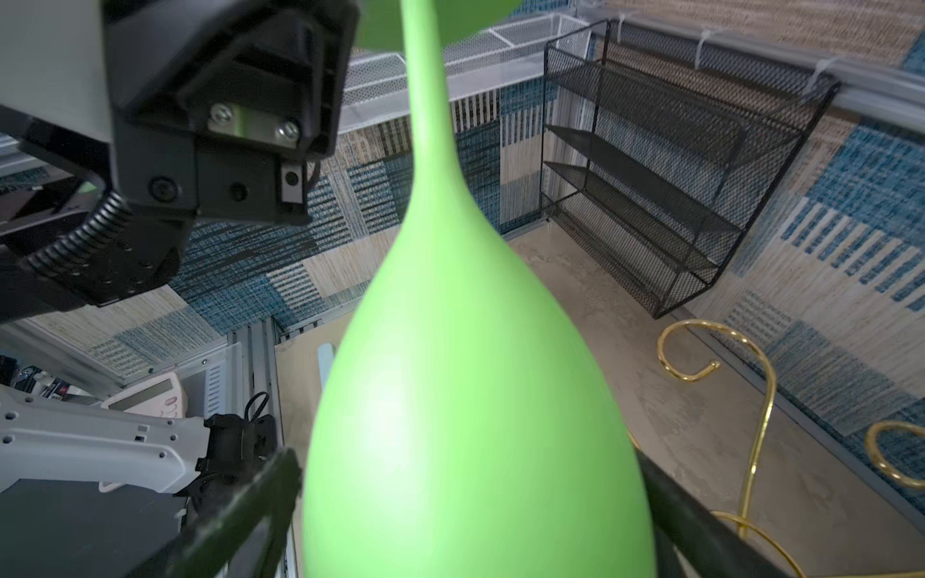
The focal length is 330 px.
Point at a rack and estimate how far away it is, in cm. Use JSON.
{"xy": [692, 189], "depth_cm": 53.7}
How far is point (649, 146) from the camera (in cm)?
57.8
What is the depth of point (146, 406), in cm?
57.4
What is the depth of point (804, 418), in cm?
49.1
